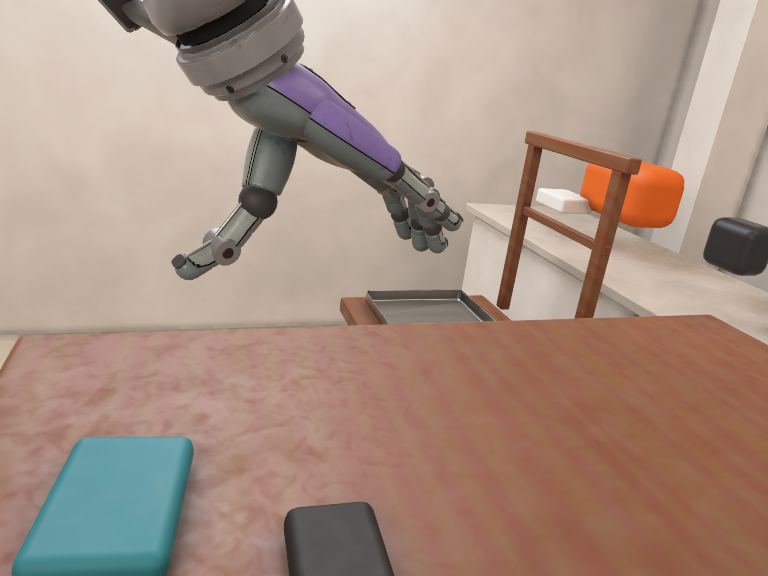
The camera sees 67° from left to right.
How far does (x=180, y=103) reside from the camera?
2099mm

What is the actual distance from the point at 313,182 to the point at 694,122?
1.561 m

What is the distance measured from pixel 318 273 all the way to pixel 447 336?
1650 mm

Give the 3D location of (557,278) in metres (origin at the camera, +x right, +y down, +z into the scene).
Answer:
(0.529, -0.029, 1.756)

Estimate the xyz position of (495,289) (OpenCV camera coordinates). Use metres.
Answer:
(0.409, 0.006, 2.113)

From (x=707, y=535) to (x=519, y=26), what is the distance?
2.249 metres

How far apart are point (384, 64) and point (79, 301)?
59.69 inches

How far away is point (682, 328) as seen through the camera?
1.066m

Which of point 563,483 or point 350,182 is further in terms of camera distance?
point 350,182

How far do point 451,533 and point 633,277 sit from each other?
127.1cm

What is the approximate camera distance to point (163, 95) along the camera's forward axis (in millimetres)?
2073

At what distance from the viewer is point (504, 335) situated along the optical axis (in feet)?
3.109

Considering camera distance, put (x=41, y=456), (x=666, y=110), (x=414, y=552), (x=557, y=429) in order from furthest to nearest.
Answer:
(x=666, y=110) > (x=557, y=429) > (x=41, y=456) > (x=414, y=552)

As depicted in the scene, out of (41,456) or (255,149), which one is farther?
(41,456)

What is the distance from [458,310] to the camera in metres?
1.646

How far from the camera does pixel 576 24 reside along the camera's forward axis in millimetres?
2440

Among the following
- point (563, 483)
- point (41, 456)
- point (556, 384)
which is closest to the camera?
point (41, 456)

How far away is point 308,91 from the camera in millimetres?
290

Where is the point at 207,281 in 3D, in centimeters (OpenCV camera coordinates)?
(-73.0, -2.7, 238.1)

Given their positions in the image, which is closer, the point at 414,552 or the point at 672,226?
the point at 414,552

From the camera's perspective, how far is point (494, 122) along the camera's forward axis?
8.192ft

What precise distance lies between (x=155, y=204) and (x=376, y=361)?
1.691 m

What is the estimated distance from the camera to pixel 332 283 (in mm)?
2556
